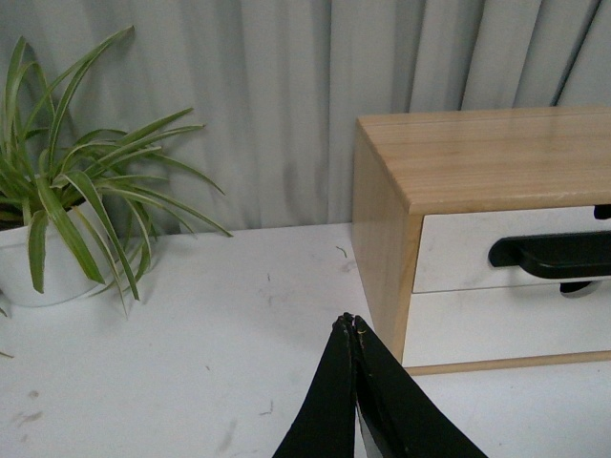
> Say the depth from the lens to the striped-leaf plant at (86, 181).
It's about 414 mm away.
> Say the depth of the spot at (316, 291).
It's about 514 mm away.
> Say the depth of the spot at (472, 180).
It's about 312 mm away.
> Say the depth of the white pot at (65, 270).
It's about 479 mm away.
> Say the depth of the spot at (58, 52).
It's about 480 mm away.
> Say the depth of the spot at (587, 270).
It's about 290 mm away.
